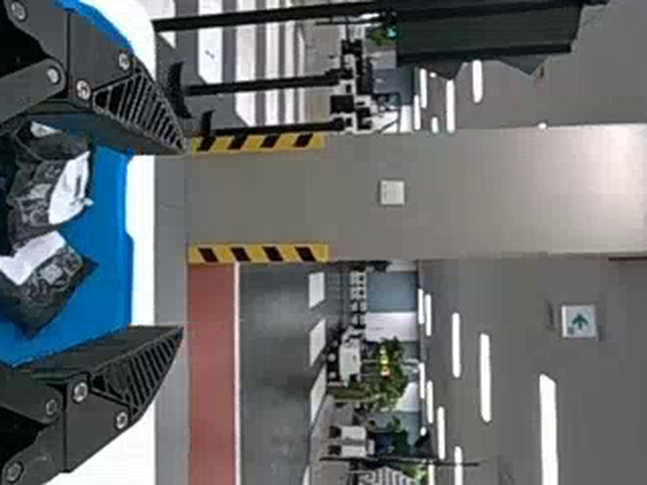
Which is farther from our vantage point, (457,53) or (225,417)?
(225,417)

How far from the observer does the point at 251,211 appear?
243.8 centimetres

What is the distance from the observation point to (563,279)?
12.208 feet

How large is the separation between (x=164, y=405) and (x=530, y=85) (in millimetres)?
4354

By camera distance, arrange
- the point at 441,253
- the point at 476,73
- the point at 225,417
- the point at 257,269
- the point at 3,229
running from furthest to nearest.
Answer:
the point at 476,73, the point at 257,269, the point at 225,417, the point at 441,253, the point at 3,229

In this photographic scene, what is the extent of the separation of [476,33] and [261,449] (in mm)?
3788

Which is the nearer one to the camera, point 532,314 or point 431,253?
point 431,253

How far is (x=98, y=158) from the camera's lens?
0.437m

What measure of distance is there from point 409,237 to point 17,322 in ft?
6.812

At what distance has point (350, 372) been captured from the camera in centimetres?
885.9

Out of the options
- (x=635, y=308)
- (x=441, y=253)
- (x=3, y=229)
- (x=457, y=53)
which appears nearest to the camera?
(x=3, y=229)

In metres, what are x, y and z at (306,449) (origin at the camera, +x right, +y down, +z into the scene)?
(-0.241, 2.961, 6.234)

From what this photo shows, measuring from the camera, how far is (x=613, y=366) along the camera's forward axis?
9.548ft

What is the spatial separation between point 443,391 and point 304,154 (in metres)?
8.866

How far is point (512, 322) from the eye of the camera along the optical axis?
5.132 metres

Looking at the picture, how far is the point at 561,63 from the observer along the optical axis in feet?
12.088

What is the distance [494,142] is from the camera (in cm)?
229.0

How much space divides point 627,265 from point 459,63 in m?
1.865

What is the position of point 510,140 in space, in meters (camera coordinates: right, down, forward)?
(0.986, -0.539, 2.280)

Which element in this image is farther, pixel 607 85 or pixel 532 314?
pixel 532 314

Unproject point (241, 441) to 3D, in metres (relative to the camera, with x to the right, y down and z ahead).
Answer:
(-0.651, 1.591, 3.493)

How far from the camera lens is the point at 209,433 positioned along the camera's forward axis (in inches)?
113.03

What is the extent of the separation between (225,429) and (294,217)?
5.694ft
